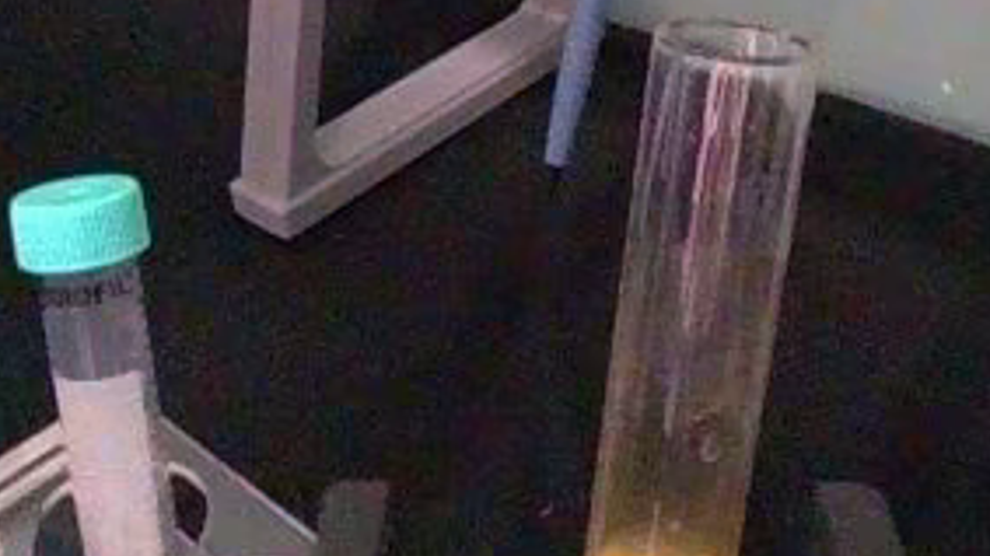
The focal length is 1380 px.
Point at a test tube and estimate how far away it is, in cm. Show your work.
Location: (732, 89)
Edges: (605, 410), (754, 431)
Apparent span = √((754 - 605)² + (431 - 410)²) = 150 px
Physical span ≈ 1.7 cm
Depth = focal length · physical span / apparent span = 1380 · 1.7 / 150 = 15.6 cm
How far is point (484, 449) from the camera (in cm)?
34.6
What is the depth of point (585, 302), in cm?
39.6
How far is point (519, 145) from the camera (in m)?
0.470
